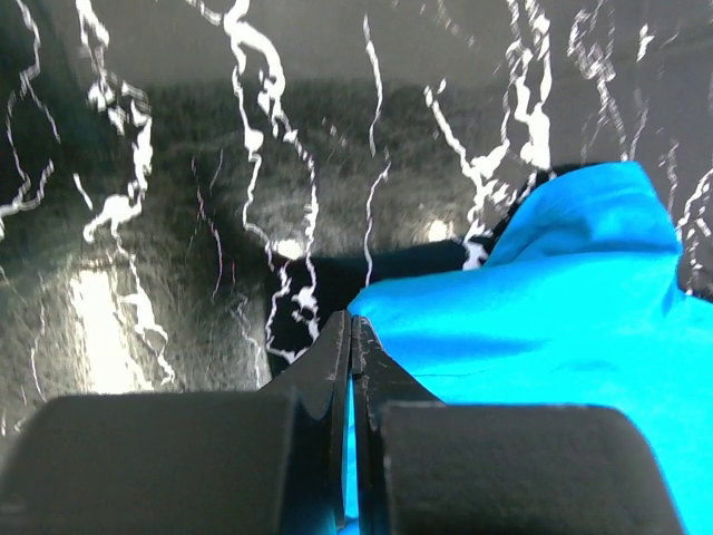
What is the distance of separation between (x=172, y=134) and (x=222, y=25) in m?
0.044

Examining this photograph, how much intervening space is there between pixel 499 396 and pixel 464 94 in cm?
14.8

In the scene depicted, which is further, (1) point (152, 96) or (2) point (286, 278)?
(2) point (286, 278)

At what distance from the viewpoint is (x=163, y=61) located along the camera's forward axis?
6.03 inches

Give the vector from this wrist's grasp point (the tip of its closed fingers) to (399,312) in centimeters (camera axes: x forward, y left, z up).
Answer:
(2.7, -1.9, 0.3)

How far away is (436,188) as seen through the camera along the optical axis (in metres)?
0.202

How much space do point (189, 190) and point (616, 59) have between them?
223mm

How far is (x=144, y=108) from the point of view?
0.154 m

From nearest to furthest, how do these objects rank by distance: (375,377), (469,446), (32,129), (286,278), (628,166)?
(469,446)
(375,377)
(32,129)
(286,278)
(628,166)

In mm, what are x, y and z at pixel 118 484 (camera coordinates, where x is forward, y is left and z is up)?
(29, 16, -15)

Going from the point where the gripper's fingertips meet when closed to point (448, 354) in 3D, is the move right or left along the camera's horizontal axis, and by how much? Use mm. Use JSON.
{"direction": "right", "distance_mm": 43}

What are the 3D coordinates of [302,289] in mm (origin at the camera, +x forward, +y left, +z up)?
(189, 24, -8)

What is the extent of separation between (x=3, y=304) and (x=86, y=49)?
0.305 feet

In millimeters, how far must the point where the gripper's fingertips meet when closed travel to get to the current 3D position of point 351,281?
50

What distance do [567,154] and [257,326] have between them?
0.179m

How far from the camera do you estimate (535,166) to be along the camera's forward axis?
220 mm

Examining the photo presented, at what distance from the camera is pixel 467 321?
0.620 ft

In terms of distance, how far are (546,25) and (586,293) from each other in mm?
129

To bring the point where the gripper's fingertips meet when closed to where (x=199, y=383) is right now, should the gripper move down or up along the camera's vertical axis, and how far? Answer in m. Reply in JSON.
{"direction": "down", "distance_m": 0.028}

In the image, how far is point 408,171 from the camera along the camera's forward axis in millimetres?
195

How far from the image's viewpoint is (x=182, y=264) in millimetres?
170

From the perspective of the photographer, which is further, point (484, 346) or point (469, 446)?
point (484, 346)

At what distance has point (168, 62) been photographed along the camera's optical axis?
0.154 metres

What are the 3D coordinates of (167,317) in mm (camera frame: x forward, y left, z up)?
(171, 76, -18)

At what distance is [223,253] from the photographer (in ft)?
0.573

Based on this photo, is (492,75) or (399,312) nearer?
(399,312)

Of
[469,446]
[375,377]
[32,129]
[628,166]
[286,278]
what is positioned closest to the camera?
[469,446]
